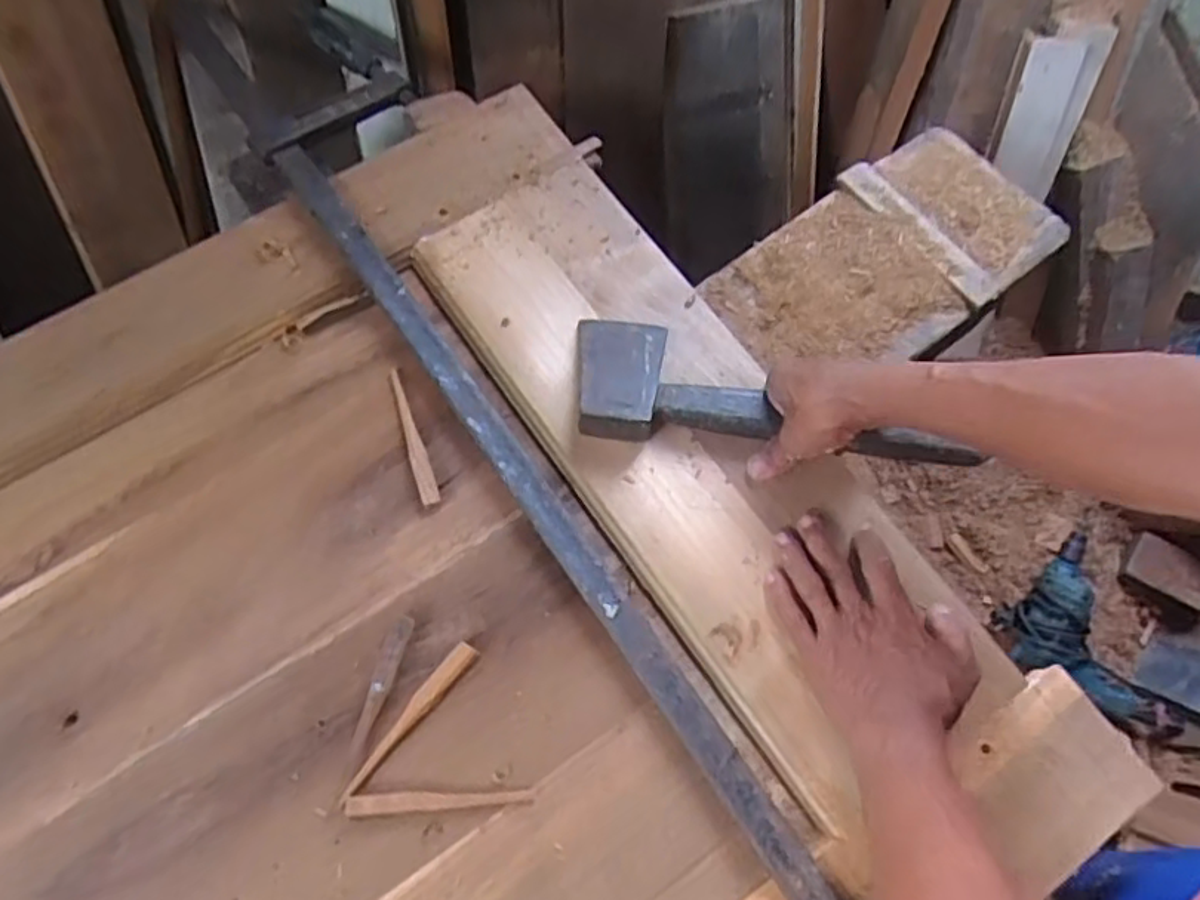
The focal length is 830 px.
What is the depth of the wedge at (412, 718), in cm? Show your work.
Edge pixels: (475, 648), (339, 802)
Real size ≈ 14.7 cm
Size in pixels = √((475 - 339)² + (802 - 648)²) = 205 px
Depth = focal length × real size / size in pixels = 830 × 14.7 / 205 = 59.5 cm
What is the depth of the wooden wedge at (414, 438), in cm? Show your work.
Edge pixels: (390, 369), (433, 507)
Real size ≈ 11.7 cm
Size in pixels = √((433 - 390)² + (507 - 369)²) = 145 px
Depth = focal length × real size / size in pixels = 830 × 11.7 / 145 = 67.0 cm
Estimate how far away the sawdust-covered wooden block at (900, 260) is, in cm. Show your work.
Edge pixels: (755, 359), (1006, 178)
Real size ≈ 30.9 cm
Size in pixels = √((1006 - 755)² + (359 - 178)²) = 309 px
Depth = focal length × real size / size in pixels = 830 × 30.9 / 309 = 83.0 cm
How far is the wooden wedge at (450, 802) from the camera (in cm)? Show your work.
Edge pixels: (343, 808), (534, 792)
Real size ≈ 13.2 cm
Size in pixels = √((534 - 343)² + (808 - 792)²) = 192 px
Depth = focal length × real size / size in pixels = 830 × 13.2 / 192 = 57.1 cm
